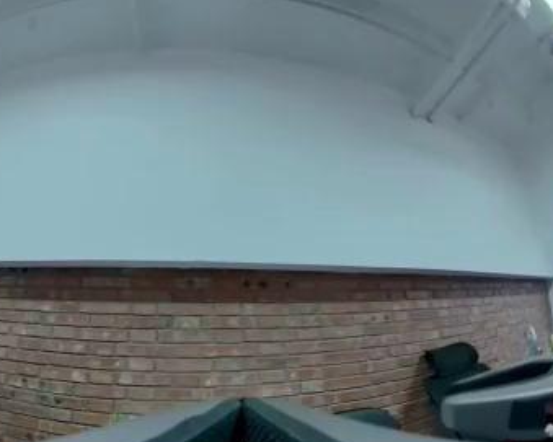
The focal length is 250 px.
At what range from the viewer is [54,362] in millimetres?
641

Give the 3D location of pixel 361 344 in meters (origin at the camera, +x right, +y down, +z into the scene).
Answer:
(0.422, 0.568, 1.057)

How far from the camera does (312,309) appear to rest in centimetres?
107.8

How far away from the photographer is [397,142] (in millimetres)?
1709

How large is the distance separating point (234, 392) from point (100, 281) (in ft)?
2.460

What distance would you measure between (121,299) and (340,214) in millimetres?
1075

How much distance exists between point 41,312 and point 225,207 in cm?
95.2

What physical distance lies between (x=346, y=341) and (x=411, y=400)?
1.667ft

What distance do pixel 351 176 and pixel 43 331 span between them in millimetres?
1691

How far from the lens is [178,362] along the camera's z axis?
804 mm

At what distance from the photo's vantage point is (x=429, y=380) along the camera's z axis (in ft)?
3.033

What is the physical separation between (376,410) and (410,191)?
1229 mm

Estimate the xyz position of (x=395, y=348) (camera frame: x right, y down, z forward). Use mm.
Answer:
(629, 612, 1101)

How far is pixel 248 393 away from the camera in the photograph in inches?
32.12

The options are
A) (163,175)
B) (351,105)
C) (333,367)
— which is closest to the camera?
(333,367)

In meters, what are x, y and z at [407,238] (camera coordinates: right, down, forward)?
(0.701, 0.074, 1.282)

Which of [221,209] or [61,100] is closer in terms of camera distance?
[221,209]

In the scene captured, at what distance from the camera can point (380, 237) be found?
4.031 feet

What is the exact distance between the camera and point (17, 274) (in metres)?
0.758

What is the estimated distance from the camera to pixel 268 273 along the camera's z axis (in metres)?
1.105

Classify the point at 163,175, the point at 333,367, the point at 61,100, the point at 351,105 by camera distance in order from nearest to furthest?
the point at 333,367
the point at 163,175
the point at 61,100
the point at 351,105

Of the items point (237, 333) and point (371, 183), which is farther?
point (371, 183)

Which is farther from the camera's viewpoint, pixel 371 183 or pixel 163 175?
pixel 371 183
